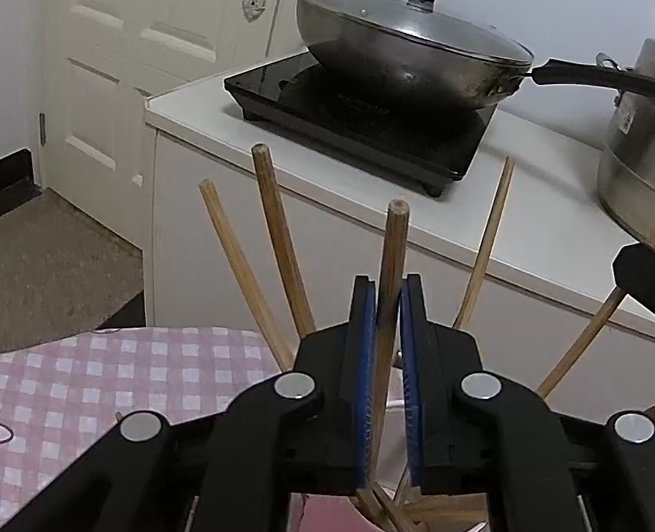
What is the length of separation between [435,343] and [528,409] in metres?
0.03

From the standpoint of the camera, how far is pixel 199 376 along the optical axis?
34.8cm

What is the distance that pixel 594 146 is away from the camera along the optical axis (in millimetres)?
775

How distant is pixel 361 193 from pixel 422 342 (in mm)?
388

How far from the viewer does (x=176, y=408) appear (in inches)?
12.74

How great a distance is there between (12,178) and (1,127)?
0.19 metres

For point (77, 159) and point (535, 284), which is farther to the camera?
point (77, 159)

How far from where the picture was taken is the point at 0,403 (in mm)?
279

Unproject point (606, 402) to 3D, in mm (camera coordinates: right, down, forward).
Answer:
(288, 160, 458)

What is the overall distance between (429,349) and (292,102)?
456 millimetres

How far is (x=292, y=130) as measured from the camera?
1.783ft

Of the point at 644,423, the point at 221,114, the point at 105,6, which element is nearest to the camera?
the point at 644,423

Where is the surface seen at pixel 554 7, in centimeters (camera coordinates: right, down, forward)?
(37.4, -41.9, 67.8)

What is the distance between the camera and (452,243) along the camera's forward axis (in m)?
0.44

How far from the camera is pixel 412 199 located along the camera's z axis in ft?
1.59

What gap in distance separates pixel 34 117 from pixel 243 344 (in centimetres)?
145.5

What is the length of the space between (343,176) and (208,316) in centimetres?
27.5

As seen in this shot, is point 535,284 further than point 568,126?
No

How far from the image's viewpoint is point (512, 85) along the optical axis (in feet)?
1.67

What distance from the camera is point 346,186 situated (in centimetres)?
47.7

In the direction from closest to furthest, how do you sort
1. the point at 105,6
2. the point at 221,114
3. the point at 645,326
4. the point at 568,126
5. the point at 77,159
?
the point at 645,326, the point at 221,114, the point at 568,126, the point at 105,6, the point at 77,159

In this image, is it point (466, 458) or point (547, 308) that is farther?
point (547, 308)

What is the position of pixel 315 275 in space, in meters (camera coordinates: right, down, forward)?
(-0.013, 0.010, 0.519)
